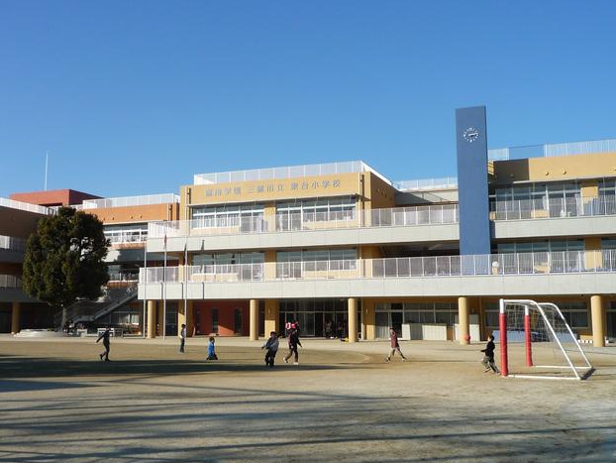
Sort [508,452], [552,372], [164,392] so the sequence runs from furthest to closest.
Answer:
[552,372] → [164,392] → [508,452]

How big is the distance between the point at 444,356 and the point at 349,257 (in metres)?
16.5

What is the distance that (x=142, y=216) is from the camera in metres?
62.7

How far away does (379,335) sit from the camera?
165 feet

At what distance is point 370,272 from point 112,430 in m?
35.1

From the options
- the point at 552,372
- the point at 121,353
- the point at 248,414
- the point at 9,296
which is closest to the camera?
the point at 248,414

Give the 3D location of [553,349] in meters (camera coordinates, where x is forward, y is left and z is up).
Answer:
(37.80, -12.85, -6.23)

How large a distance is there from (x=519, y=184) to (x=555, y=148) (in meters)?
3.29

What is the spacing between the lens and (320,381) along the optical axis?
21010 mm

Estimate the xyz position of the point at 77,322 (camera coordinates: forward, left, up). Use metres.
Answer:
(56.50, 19.43, -7.71)

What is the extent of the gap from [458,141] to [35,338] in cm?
3327

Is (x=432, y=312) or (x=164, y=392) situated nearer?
(x=164, y=392)

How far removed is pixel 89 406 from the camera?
46.4ft

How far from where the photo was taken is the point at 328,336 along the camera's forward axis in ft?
167

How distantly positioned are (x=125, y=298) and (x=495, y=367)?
38.6 m

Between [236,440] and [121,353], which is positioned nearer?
[236,440]

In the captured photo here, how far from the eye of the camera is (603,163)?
4660 centimetres

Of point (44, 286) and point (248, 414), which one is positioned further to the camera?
point (44, 286)

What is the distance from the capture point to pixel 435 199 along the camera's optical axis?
55.7 meters

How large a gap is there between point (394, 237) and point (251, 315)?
11.6m

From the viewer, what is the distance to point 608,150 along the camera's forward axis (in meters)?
46.9

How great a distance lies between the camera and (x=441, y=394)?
17576mm

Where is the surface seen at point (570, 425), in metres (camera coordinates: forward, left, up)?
(12.66, -4.60, -3.42)
